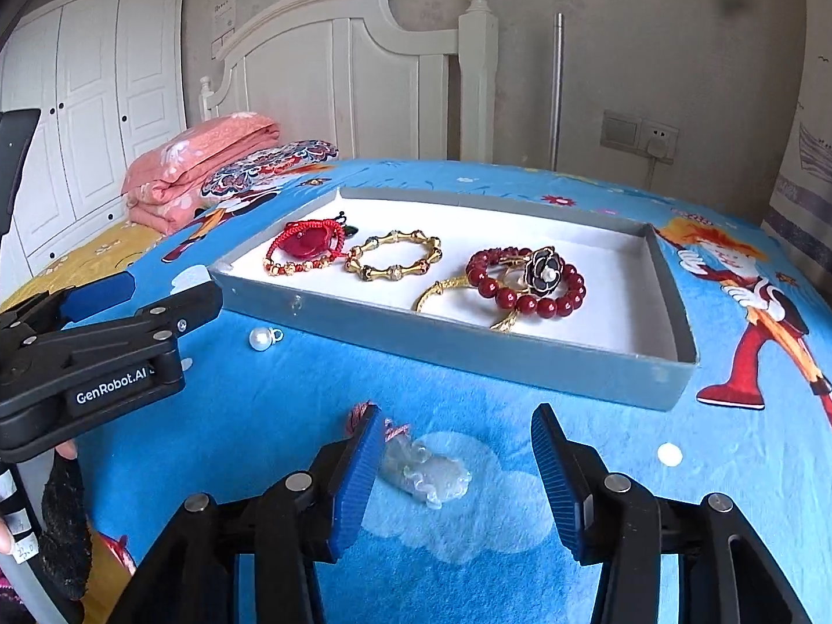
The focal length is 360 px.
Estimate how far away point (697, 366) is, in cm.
13.2
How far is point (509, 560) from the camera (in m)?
0.105
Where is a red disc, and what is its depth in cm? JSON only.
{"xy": [306, 245], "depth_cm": 25.7}
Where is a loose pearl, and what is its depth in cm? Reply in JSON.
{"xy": [259, 339], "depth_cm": 18.3}
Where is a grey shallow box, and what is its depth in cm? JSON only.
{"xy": [456, 344], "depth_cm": 16.6}
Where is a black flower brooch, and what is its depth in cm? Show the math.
Position in the image: (529, 280)
Edge pixels: (524, 267), (561, 274)
Size in pixels = sqrt((561 - 524)^2 + (274 - 267)^2) = 38 px
True size ≈ 2.4 cm
Depth = focal length * true size / size in pixels = 360 * 2.4 / 38 = 22.7 cm
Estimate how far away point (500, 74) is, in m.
0.715
